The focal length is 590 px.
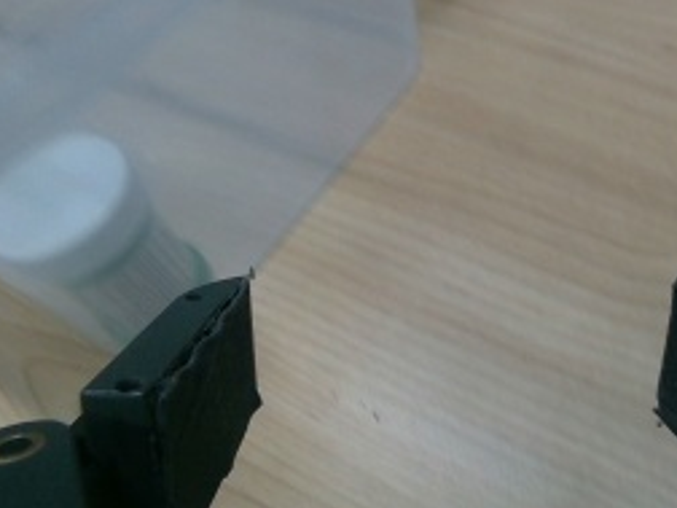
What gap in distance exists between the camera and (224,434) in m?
0.086

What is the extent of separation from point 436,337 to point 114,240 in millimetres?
92

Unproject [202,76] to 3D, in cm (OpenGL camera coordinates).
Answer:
(-3.4, 4.5, -15.6)

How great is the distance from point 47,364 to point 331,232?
0.336 feet

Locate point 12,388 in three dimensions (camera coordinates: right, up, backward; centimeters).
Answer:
(-10.4, -4.3, -19.9)

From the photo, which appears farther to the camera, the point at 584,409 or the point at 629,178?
the point at 629,178

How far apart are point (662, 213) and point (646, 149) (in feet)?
0.093

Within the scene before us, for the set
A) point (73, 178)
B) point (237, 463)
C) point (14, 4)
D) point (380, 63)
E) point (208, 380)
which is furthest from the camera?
point (14, 4)

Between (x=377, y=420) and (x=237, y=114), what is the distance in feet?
0.315

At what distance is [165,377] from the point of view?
0.231 ft

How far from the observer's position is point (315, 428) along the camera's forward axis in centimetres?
16.7

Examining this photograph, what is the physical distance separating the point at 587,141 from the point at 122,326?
16.6 centimetres

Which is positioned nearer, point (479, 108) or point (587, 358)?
point (587, 358)

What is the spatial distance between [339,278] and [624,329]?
90mm

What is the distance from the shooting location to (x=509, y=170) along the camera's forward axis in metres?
0.203

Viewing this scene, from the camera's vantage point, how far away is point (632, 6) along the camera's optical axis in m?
0.239

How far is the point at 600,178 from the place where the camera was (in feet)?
0.632

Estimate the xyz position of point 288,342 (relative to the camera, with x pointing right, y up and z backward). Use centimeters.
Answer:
(-1.5, -2.8, -18.5)

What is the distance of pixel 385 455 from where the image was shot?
158 mm

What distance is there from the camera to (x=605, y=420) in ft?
0.486

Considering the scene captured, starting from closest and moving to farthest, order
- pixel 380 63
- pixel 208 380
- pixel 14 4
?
pixel 208 380, pixel 380 63, pixel 14 4

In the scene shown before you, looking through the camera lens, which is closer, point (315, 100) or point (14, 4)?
point (315, 100)

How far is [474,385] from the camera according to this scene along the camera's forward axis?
0.163m
